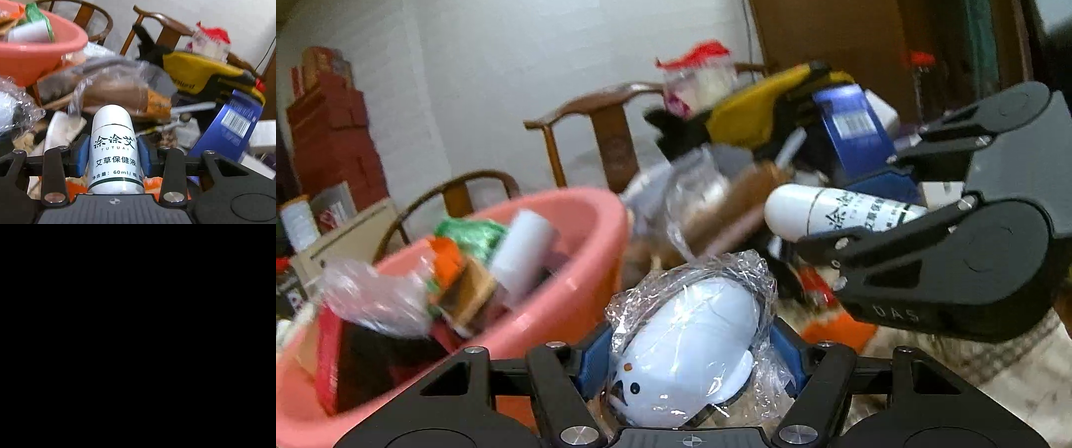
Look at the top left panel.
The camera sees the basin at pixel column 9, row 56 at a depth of 17 centimeters.
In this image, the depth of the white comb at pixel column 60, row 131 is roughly 24 centimeters.
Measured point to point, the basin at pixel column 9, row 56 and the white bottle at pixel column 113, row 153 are 15 centimeters apart.
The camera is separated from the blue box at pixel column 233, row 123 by 27 centimeters.
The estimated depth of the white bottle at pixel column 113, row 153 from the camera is 11 centimeters.
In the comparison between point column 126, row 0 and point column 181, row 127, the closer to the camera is point column 181, row 127.
